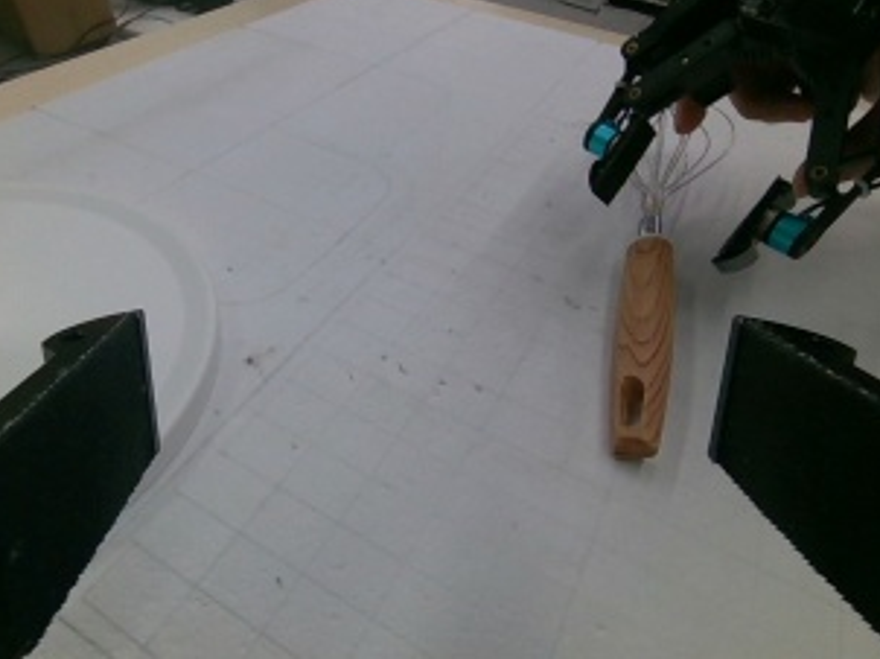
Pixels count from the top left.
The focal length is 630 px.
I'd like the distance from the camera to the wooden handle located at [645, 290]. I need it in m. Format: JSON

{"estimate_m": 0.268}

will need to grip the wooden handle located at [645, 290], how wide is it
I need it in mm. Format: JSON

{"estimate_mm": 21}

